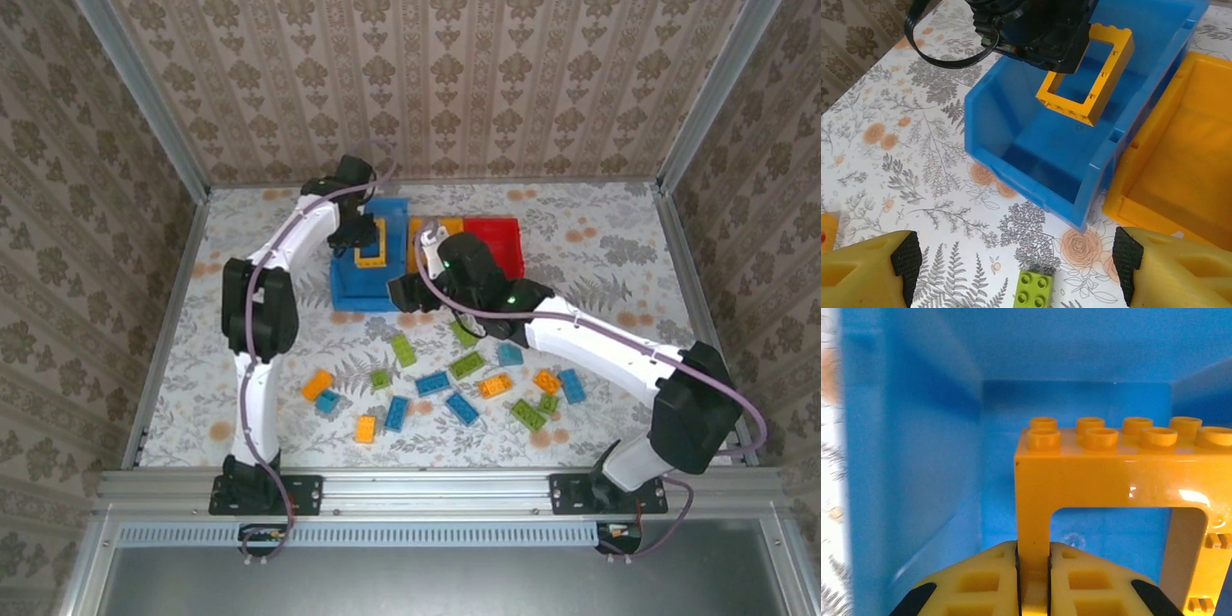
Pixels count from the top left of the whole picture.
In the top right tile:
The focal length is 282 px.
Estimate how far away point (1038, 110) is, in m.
0.384
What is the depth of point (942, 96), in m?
0.456
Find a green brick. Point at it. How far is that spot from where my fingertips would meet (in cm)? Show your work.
Where the fingertips would meet: pixel (1016, 241), depth ≈ 9.3 cm
Green brick: pixel (1032, 289), depth ≈ 26.2 cm
Ahead = object depth − fingertip depth = 26.2 − 9.3 = 16.9 cm
Right of the fingertips ≈ 1.7 cm
Down from the fingertips ≈ 10.9 cm
Straight-line distance = √(ahead² + right² + down²) = √(16.9² + 1.7² + 10.9²) = 20.2 cm
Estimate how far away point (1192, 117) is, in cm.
32.2
